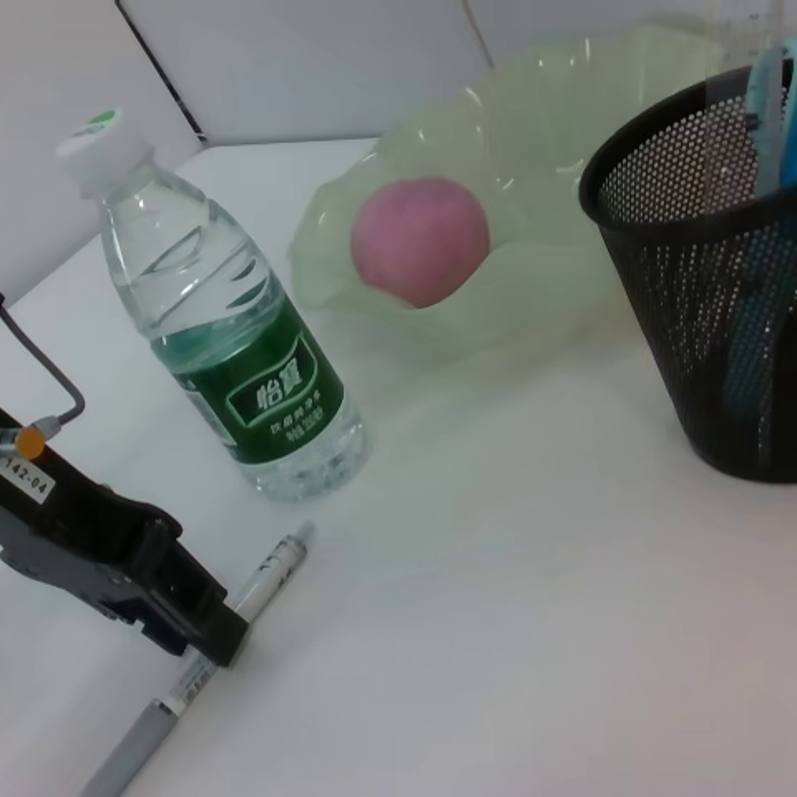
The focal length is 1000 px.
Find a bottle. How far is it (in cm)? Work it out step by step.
Pixel: (201, 291)
Edge pixels: (93, 118), (323, 491)
Size in pixels = sqrt((323 - 93)^2 + (491 - 118)^2) = 438 px
Physical size: about 18.0 cm
Depth = focal length * physical size / size in pixels = 1000 * 18.0 / 438 = 41.1 cm
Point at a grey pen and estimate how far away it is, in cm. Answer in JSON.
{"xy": [156, 723], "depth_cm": 37.2}
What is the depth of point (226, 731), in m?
0.361
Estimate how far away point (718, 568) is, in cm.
30.9
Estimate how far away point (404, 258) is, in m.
0.471
